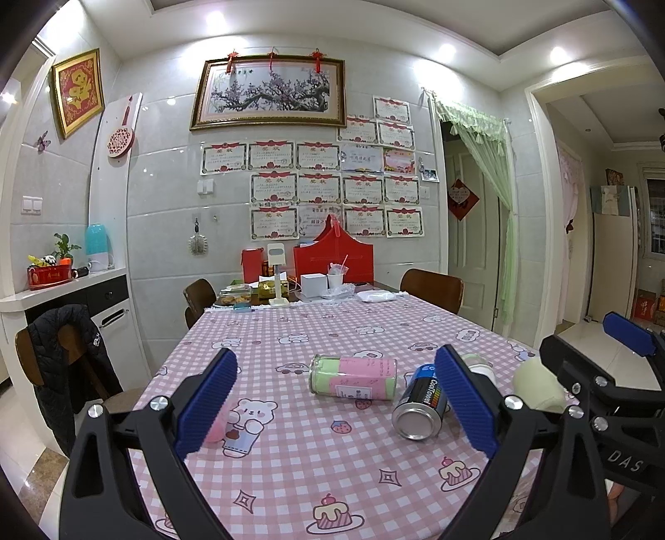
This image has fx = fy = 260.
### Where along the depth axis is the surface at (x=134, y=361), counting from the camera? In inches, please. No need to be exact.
around 46 in

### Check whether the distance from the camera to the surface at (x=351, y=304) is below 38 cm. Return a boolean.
false

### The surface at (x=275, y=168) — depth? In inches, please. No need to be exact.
around 53 in

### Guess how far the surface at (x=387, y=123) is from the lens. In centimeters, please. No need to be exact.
around 147 cm

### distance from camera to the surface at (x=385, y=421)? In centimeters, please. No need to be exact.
around 32 cm

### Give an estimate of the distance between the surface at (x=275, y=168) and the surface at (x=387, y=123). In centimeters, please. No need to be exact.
around 81 cm

